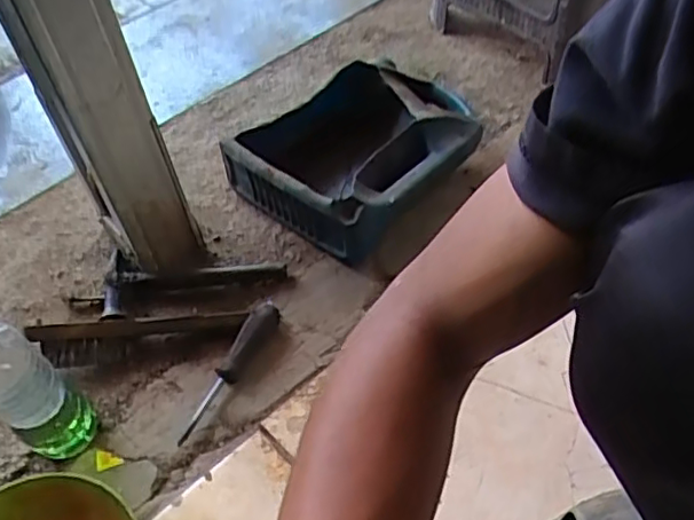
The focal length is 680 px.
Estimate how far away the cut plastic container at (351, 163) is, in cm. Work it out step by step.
Opposite edges: (288, 229), (436, 84)
Physical span across the line of sight: about 25.0 cm
Span in the image = sqrt((436 - 288)^2 + (229 - 84)^2) = 207 px
Depth = focal length * physical span / span in the image = 680 * 25.0 / 207 = 82.1 cm
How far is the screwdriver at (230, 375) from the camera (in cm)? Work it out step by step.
Opposite edges: (278, 308), (177, 442)
Physical span across the line of sight: about 17.4 cm
Span in the image = sqrt((278 - 177)^2 + (442 - 308)^2) = 168 px
Depth = focal length * physical span / span in the image = 680 * 17.4 / 168 = 70.4 cm
